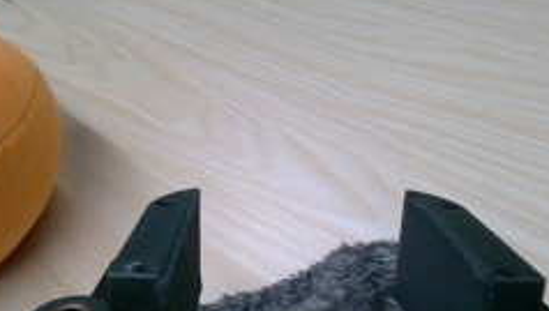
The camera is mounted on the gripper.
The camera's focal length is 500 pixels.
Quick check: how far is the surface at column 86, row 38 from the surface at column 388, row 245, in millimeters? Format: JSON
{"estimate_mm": 283}

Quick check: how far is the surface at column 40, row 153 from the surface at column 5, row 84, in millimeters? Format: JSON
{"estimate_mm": 28}

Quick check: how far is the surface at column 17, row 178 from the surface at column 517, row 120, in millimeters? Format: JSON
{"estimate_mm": 219}

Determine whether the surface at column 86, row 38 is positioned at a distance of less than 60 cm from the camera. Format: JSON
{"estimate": true}

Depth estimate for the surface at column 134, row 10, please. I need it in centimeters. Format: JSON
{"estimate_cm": 38.8}

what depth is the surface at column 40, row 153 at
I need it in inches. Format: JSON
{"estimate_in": 7.4}

